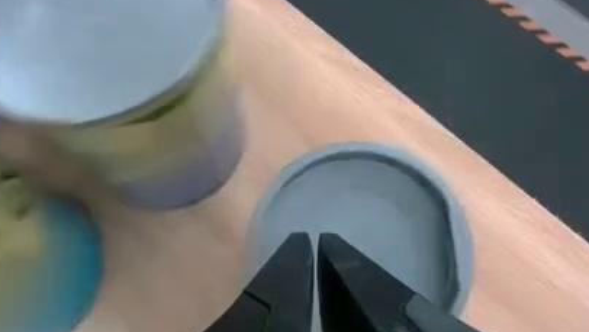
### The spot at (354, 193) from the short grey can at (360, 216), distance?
0.7 centimetres

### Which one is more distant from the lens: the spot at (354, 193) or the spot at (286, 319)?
the spot at (354, 193)

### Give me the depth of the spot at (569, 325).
19.1 centimetres

